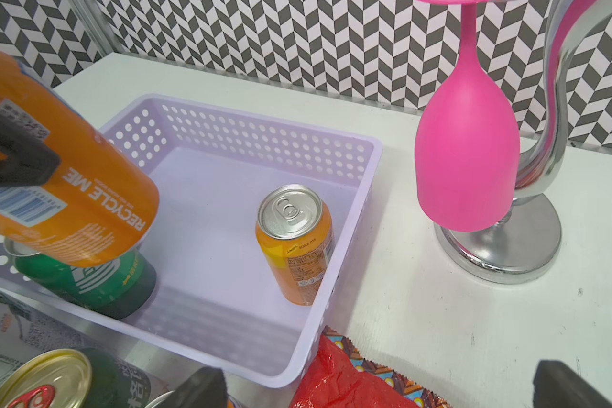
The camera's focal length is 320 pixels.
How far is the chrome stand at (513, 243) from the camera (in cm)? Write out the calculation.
Actual size ≈ 13.0 cm
Edges: (454, 260), (560, 230)
Apparent size = √((560 - 454)² + (260 - 230)²) = 110 px
Depth = focal length × actual size / apparent size = 320 × 13.0 / 110 = 37.8 cm
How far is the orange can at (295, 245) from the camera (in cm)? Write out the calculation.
Actual size ≈ 6.0 cm
Edges: (267, 259), (332, 228)
Apparent size = √((332 - 267)² + (259 - 228)²) = 72 px
Depth = focal length × actual size / apparent size = 320 × 6.0 / 72 = 26.7 cm
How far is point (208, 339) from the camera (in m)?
0.31
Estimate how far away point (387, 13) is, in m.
0.46
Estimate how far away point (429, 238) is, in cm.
38.4
